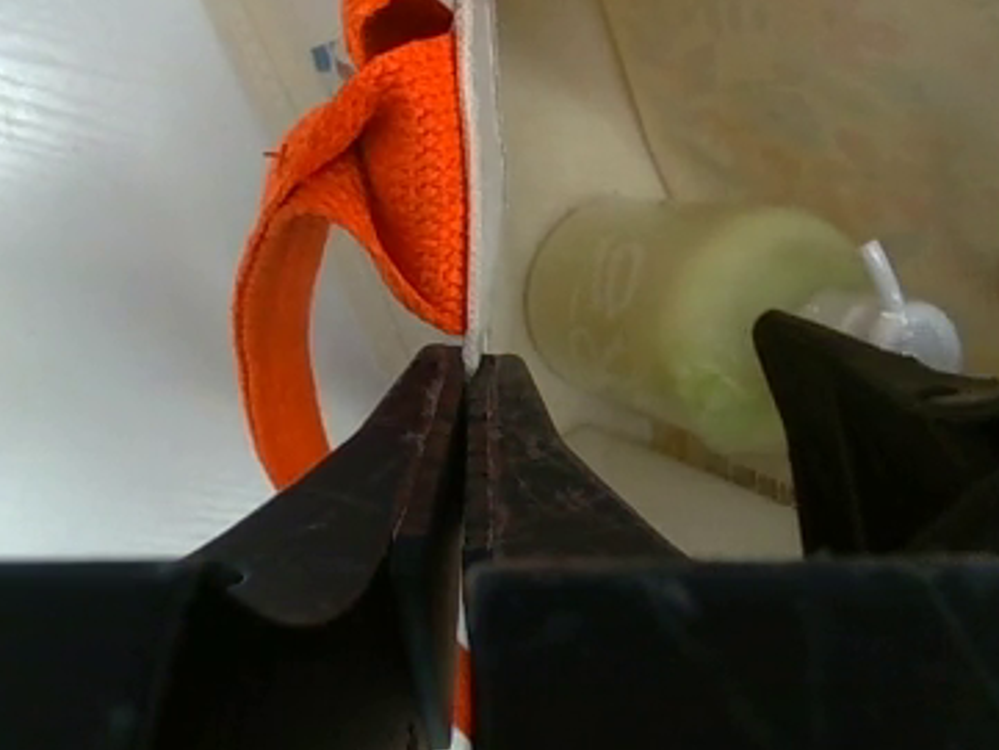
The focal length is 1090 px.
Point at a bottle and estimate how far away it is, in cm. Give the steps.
Location: (648, 294)
Edges: (738, 453), (749, 206)
Apparent span = sqrt((749 - 738)^2 + (453 - 206)^2) = 247 px
True span: about 7.3 cm
Depth = focal length * true span / apparent span = 1090 * 7.3 / 247 = 32.2 cm
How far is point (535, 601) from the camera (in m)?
0.034
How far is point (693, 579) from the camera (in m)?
0.034
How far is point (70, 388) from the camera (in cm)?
35.0
